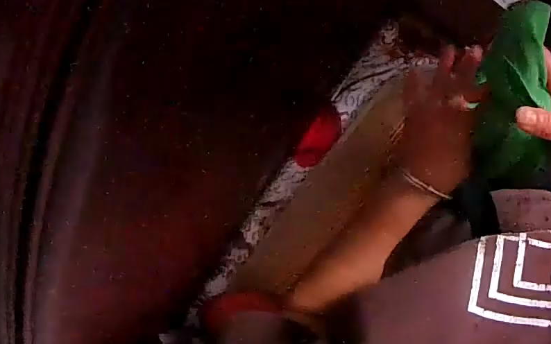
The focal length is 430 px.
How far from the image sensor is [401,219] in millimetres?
367

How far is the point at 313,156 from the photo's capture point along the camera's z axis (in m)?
0.63

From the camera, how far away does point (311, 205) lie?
659 mm

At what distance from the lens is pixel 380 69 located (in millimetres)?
558
